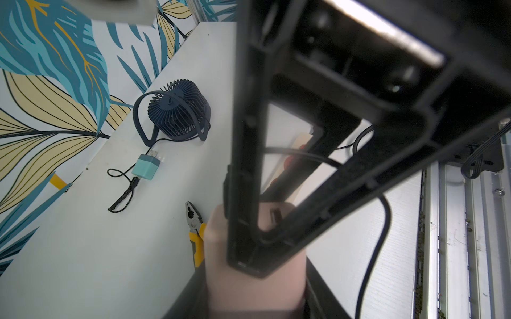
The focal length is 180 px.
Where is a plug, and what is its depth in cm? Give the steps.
Pixel: (148, 163)
Edge pixels: (140, 177), (154, 151)
Span in pixels = sqrt((154 - 140)**2 + (177 - 151)**2) = 30 px
Real span ~ 6.9 cm
Distance = focal length * real span / span in pixels = 180 * 6.9 / 30 = 41.4 cm
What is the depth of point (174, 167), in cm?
40.4
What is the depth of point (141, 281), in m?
0.310
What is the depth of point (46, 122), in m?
0.405
